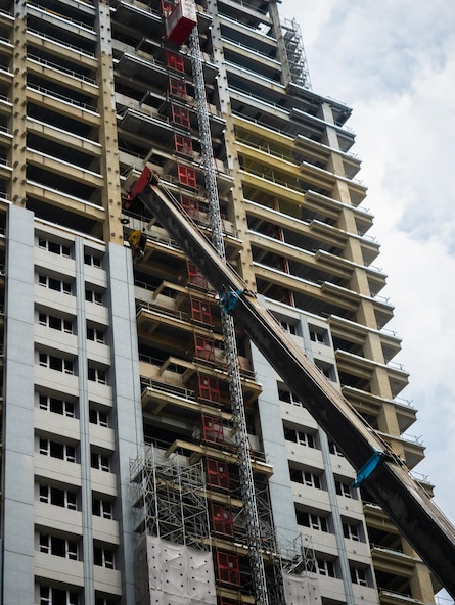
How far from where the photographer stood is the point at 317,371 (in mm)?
70416

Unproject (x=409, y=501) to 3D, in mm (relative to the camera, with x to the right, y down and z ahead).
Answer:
(8507, 9297, 60759)

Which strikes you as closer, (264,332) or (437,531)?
(437,531)

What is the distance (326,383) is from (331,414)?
2.72 m

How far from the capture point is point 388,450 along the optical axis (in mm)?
63552

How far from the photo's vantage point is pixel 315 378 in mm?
69102

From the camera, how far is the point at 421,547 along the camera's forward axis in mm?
58999

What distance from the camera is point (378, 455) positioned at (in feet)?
206

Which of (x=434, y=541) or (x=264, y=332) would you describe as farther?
(x=264, y=332)

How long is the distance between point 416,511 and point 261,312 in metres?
18.9

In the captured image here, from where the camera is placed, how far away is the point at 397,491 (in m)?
61.4

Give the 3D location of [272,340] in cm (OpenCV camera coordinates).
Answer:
(252, 215, 7280)

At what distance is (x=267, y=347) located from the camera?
73111 mm

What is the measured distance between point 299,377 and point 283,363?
5.51 ft

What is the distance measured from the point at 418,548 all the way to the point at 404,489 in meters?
3.15

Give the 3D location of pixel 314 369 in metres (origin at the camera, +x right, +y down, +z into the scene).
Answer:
(4.72, 3.64, 70.60)

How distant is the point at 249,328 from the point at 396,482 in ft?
54.4

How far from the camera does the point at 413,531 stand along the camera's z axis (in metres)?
59.7

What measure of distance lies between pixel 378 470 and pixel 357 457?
5.48 feet

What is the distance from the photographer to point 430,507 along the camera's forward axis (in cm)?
6057
